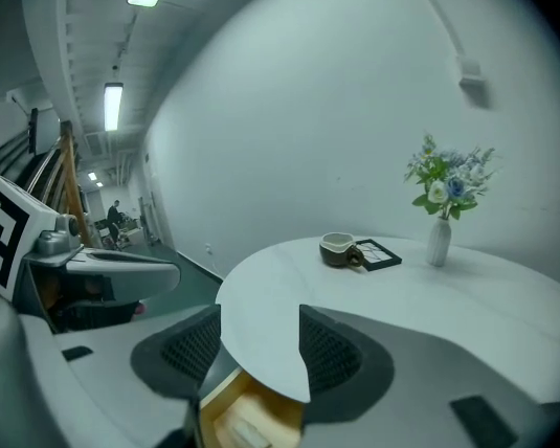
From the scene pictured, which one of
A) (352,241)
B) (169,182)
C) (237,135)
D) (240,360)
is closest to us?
(240,360)

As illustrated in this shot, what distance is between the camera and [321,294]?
1.059 ft

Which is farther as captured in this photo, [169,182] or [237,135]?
[169,182]

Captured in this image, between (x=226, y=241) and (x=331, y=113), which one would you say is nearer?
(x=331, y=113)

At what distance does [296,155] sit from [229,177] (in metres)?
0.509

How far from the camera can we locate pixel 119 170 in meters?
2.704

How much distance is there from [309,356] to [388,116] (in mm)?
693

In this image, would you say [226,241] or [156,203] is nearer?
[226,241]

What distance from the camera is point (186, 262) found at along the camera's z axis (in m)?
1.982

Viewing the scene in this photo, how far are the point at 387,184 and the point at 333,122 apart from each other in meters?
0.313

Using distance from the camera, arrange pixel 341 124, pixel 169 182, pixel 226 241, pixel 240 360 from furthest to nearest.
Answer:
pixel 169 182, pixel 226 241, pixel 341 124, pixel 240 360

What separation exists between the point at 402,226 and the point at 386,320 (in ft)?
1.393

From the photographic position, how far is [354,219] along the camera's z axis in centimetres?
62.6

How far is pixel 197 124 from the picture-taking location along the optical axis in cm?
105.5

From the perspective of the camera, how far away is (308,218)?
0.749 metres

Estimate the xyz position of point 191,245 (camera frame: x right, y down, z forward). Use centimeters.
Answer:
(-108.5, 26.0, 173.4)

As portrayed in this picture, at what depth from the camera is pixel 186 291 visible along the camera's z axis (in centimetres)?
140.9

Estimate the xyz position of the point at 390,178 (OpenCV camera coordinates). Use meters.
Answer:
(0.400, -0.164, 0.509)

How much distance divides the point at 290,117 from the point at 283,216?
0.480 meters

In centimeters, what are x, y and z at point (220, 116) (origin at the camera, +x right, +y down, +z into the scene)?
(-37.8, -72.2, 89.4)

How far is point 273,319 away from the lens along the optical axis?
0.266 metres

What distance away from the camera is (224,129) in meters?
0.902

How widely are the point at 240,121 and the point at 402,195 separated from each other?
88.2 centimetres
